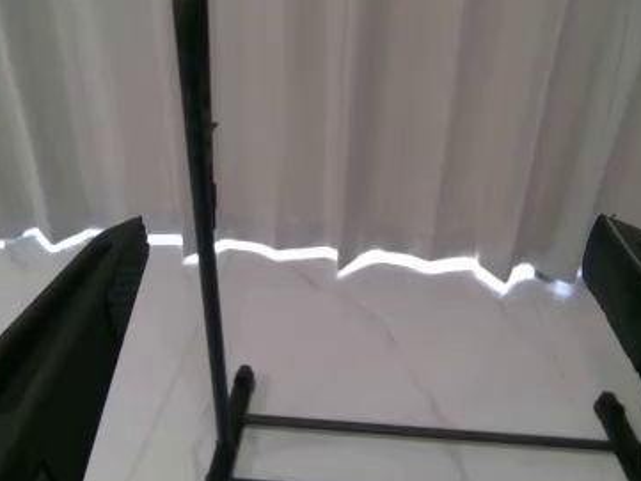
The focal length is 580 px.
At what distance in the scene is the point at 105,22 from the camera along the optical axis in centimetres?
124.9

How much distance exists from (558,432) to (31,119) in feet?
4.334

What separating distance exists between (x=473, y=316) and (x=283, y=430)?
1.785 feet

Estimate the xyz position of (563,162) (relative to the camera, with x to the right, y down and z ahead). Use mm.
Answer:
(565, -180, 1337)

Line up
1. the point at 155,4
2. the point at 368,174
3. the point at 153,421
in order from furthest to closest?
the point at 368,174
the point at 155,4
the point at 153,421

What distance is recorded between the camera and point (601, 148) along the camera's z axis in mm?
1292

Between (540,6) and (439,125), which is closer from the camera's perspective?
(540,6)

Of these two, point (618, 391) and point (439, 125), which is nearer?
point (618, 391)

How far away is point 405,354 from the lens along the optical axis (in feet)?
4.053

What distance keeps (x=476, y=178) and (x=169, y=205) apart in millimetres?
762

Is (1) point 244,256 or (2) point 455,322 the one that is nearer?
(2) point 455,322

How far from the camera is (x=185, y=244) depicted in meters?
1.479

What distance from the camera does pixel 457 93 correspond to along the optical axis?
4.198 ft

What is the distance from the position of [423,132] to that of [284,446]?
2.479 ft

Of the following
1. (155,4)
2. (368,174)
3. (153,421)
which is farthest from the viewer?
(368,174)

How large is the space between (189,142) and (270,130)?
29.53 inches

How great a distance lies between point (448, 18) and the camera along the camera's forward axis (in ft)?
3.940

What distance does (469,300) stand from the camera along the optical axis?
54.84 inches

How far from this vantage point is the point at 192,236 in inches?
57.91

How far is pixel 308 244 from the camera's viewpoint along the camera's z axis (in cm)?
151.2

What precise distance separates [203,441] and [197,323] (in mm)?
328

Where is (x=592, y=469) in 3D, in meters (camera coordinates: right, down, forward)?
(0.477, 0.402, 0.996)

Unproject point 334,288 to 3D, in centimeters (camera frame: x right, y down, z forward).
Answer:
(3.7, 11.9, 141.8)
